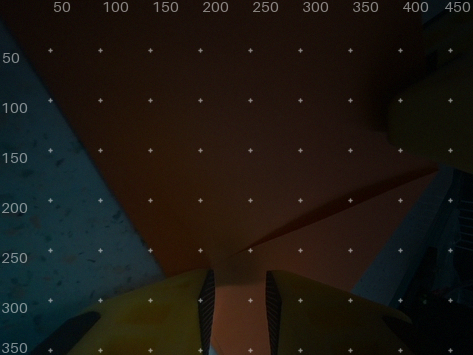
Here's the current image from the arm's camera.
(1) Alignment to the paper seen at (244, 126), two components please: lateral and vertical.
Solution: right by 0.1 cm; up by 5.0 cm
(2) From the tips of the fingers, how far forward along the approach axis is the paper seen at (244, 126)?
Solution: 0.7 cm
